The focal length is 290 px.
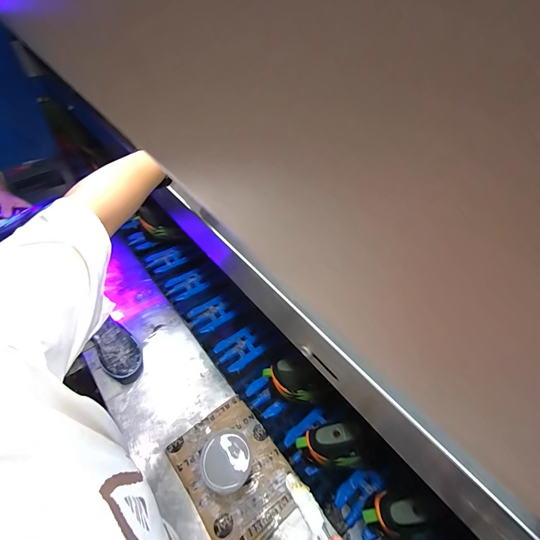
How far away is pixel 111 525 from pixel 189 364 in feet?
1.626

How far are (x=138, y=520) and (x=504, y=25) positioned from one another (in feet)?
2.048

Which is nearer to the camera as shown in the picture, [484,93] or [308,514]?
[308,514]

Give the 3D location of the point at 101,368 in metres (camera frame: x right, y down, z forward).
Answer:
(-0.401, 0.235, 0.684)

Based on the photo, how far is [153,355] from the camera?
2.363ft

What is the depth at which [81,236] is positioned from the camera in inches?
11.30

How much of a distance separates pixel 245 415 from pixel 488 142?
652 millimetres

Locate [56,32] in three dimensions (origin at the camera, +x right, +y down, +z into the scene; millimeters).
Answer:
(-749, -834, 1011)

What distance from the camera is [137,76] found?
1.334 metres

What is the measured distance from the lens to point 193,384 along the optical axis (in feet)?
2.213

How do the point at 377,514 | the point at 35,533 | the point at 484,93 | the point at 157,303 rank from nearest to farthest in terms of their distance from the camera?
the point at 35,533 < the point at 484,93 < the point at 377,514 < the point at 157,303

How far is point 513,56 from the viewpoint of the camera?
346 mm

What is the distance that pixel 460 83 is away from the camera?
1.228ft

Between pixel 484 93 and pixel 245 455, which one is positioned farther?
pixel 245 455

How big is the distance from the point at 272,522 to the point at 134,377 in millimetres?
413

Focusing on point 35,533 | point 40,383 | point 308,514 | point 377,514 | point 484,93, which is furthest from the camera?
point 377,514

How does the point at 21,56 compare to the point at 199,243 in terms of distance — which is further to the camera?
the point at 21,56

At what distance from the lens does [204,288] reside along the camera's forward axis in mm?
924

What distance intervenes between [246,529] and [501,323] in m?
0.530

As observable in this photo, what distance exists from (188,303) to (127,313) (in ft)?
0.553

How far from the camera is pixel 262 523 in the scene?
51.1 centimetres

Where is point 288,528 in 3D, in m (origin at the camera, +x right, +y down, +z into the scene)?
(0.033, 0.461, 0.515)

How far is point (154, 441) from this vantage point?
1.924 ft
